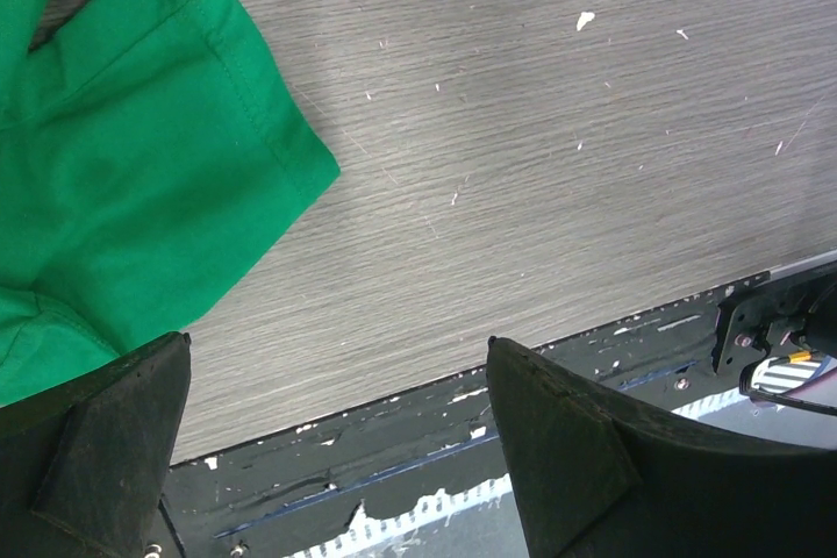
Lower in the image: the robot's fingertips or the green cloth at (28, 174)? the robot's fingertips
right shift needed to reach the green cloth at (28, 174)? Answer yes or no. no
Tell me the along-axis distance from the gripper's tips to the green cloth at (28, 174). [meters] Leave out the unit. 0.062
